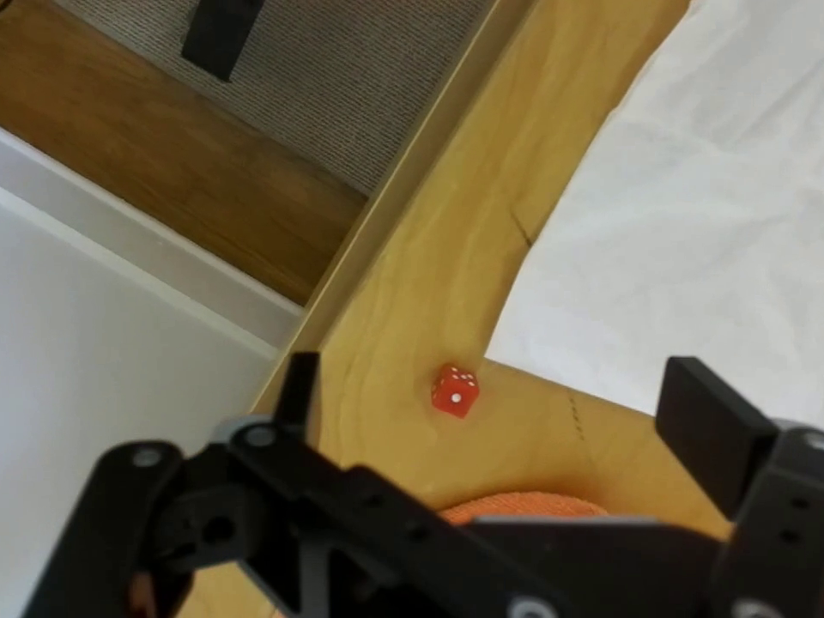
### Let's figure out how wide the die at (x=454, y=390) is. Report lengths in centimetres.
2 cm.

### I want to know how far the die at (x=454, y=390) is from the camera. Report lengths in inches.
10 in.

